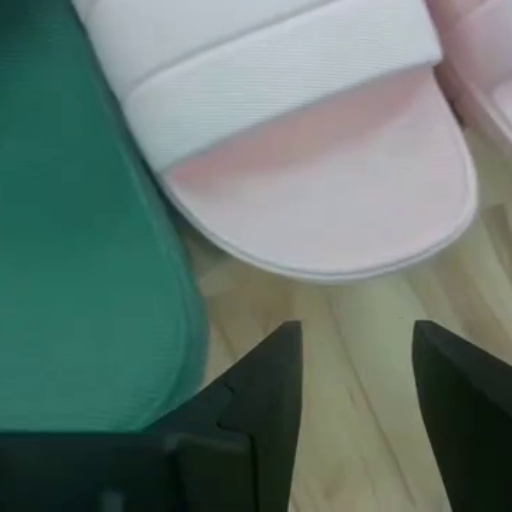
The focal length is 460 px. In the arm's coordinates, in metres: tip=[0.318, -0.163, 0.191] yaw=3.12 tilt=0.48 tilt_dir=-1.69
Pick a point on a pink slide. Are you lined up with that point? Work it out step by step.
Pink slide: at (313, 157)
Going straight down, the gripper lands at: (315, 323)
Gap right in the picture ≈ -0.010 m
Gap up in the picture ≈ 0.051 m
Picture right, in the arm's axes = (cos(yaw), sin(yaw)) = (cos(3.12), sin(3.12)) = (-1.000, 0.022)
Picture up, in the arm's axes = (-sin(yaw), cos(yaw)) = (-0.022, -1.000)
Move = gap right × picture right + gap up × picture up = -0.010 × (-1.000, 0.022) + 0.051 × (-0.022, -1.000) = (0.009, -0.051) m
Goal = tip + move = (0.318, -0.163) + (0.009, -0.051) = (0.327, -0.214) m
Distance to move = √(0.009² + (-0.051)²) = 0.052 m
Lined up (within 0.02 m)? 0.052 ≥ 0.02, so no
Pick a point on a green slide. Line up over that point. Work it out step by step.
Green slide: at (14, 243)
Going straight down, the gripper lands at: (315, 323)
Gap right in the picture ≈ -0.096 m
Gap up in the picture ≈ 0.025 m
Picture right, in the arm's axes = (cos(yaw), sin(yaw)) = (cos(3.12), sin(3.12)) = (-1.000, 0.022)
Picture up, in the arm's axes = (-sin(yaw), cos(yaw)) = (-0.022, -1.000)
Move = gap right × picture right + gap up × picture up = -0.096 × (-1.000, 0.022) + 0.025 × (-0.022, -1.000) = (0.095, -0.027) m
Goal = tip + move = (0.318, -0.163) + (0.095, -0.027) = (0.413, -0.190) m
Distance to move = √(0.095² + (-0.027)²) = 0.099 m
Lined up before moving (within 0.02 m)? 0.099 ≥ 0.02, so no
